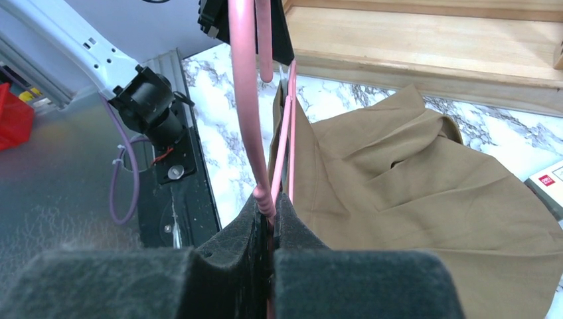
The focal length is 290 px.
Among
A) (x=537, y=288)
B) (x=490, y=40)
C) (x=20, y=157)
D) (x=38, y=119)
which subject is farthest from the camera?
(x=38, y=119)

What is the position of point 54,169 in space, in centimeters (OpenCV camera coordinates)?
(-46.6, 1.6, 58.0)

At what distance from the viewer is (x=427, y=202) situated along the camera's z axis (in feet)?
1.067

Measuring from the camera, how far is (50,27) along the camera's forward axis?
0.359 meters

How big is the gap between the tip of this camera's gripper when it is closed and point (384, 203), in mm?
240

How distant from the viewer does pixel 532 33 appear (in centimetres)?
50.4

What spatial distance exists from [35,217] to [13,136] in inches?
9.03

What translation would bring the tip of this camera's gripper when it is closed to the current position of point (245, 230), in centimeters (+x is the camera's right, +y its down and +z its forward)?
(-0.7, 0.3, -5.7)

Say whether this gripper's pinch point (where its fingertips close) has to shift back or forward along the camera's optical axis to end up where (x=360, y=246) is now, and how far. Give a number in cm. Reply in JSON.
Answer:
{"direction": "forward", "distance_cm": 18.1}

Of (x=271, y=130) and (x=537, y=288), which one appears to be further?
(x=271, y=130)

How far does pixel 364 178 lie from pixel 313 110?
19.3 cm

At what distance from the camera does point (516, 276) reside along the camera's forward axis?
0.290 m

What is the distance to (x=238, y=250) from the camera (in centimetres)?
7.5

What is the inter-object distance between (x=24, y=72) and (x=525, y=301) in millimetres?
923

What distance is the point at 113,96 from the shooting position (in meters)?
0.415

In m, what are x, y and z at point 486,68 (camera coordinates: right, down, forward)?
(0.345, -0.157, 0.483)

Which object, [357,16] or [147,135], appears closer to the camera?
[147,135]

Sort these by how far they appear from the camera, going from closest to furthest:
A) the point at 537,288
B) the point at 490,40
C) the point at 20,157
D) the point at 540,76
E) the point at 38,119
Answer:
the point at 537,288 → the point at 540,76 → the point at 490,40 → the point at 20,157 → the point at 38,119

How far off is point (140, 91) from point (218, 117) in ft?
0.528

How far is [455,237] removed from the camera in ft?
1.014

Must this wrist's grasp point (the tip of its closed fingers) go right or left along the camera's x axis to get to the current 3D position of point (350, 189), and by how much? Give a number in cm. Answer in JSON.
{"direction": "right", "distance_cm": 9.2}

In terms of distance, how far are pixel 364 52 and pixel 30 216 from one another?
70.2 centimetres

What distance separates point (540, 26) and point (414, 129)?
38.8 cm

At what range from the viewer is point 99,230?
0.475m

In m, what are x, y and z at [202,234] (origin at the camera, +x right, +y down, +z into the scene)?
(-0.121, 0.110, 0.434)

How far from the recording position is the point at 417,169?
1.176 feet
